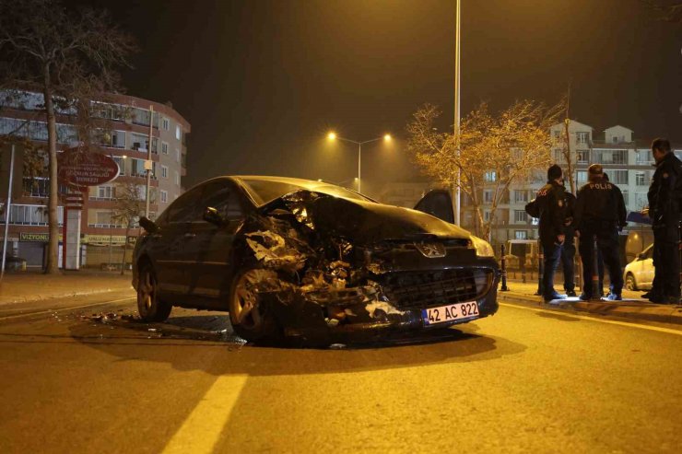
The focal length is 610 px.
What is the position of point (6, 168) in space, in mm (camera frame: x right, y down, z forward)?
(-5803, -1009, 10562)

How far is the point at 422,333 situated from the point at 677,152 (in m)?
73.1

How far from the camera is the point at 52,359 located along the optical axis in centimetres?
513

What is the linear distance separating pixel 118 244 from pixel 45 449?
6434 cm

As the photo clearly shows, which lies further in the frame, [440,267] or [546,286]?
[546,286]

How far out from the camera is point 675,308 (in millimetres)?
7297

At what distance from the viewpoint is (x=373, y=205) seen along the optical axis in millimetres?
5730

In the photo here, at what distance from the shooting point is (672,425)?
311 cm

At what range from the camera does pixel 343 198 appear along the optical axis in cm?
570

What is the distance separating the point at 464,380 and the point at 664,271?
5.24 m

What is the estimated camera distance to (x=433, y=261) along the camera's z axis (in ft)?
16.8

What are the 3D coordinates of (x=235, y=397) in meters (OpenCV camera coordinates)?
(-0.66, 1.07, 3.82)

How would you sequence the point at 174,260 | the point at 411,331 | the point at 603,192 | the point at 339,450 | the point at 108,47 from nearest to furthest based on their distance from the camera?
the point at 339,450 → the point at 411,331 → the point at 174,260 → the point at 603,192 → the point at 108,47

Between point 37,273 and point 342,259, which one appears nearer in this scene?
point 342,259

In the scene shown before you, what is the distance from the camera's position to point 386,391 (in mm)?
3844

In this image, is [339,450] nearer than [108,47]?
Yes

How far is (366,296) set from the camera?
492 centimetres

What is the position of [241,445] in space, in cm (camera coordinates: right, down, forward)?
(-49, 107, 297)

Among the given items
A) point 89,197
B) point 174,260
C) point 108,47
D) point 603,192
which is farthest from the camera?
point 89,197

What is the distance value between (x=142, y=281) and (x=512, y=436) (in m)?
5.83

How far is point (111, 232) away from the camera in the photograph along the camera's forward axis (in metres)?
64.0

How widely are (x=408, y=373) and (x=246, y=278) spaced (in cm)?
190

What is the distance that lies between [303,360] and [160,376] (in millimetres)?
1107
